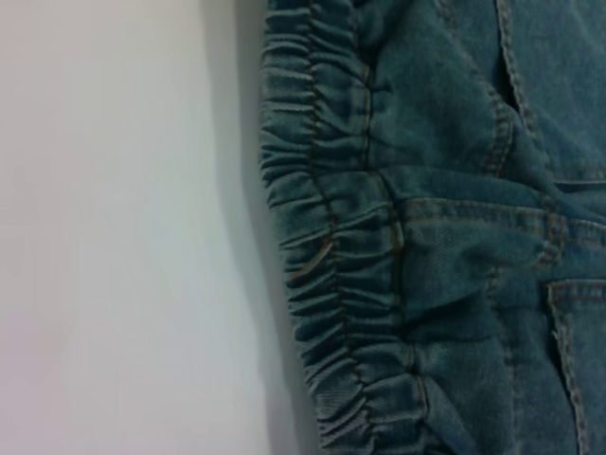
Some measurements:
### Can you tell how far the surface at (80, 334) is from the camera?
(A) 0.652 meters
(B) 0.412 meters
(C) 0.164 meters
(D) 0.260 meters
C

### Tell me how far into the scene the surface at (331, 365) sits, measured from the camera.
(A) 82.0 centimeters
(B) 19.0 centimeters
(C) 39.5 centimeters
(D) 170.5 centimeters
B

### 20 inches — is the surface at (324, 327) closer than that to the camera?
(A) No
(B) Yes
B

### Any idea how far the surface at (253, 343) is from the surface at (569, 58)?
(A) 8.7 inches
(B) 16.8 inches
A

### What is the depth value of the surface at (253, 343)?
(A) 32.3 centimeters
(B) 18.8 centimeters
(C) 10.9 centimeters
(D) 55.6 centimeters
B

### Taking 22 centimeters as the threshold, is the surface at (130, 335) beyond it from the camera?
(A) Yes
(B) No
B

